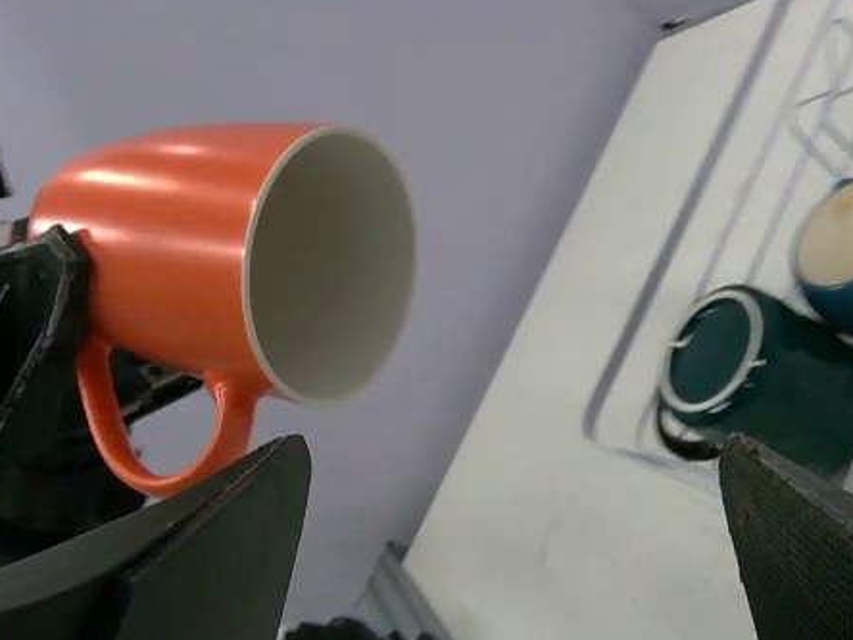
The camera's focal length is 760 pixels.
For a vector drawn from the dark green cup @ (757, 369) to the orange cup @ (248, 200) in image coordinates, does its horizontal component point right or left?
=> left
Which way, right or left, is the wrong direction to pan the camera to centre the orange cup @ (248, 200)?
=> right
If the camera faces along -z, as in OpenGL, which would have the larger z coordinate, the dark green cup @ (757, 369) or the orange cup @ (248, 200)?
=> the orange cup
